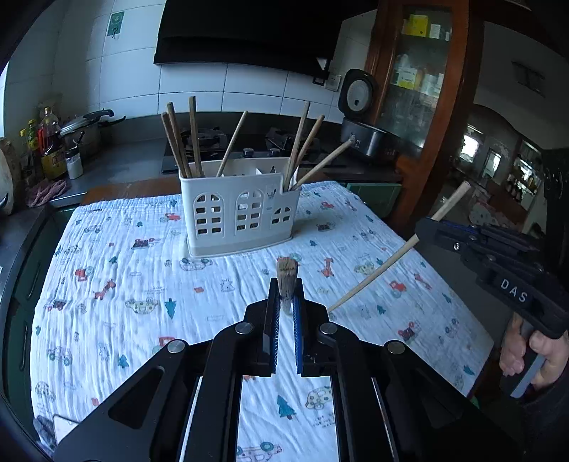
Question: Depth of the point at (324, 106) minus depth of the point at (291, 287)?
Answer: 1.077 meters

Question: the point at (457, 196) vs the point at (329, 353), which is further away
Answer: the point at (457, 196)

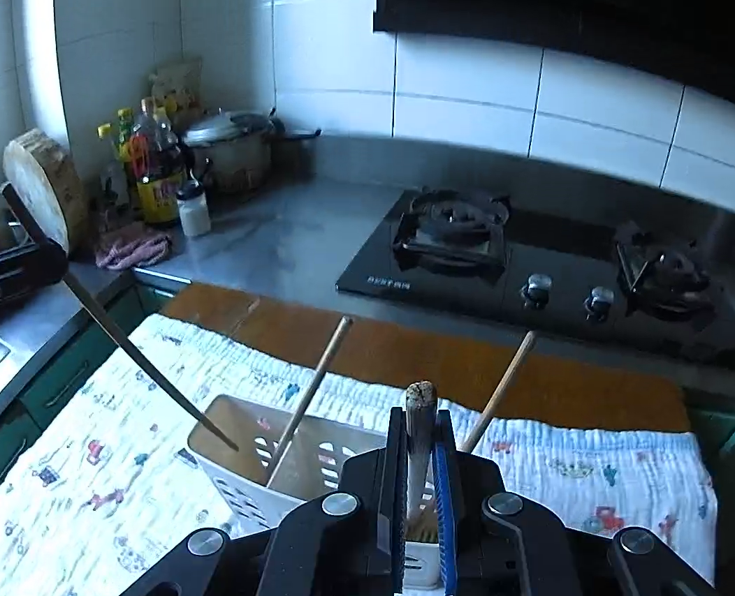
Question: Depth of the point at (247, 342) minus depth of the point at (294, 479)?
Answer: 0.259 meters

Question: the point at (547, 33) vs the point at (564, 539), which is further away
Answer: the point at (547, 33)

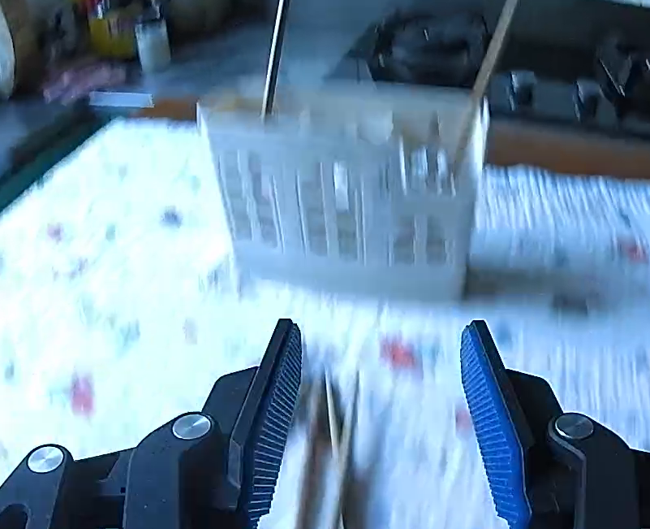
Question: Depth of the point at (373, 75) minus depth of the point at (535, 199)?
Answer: 0.312 meters

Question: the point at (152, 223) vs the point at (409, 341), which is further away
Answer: the point at (152, 223)

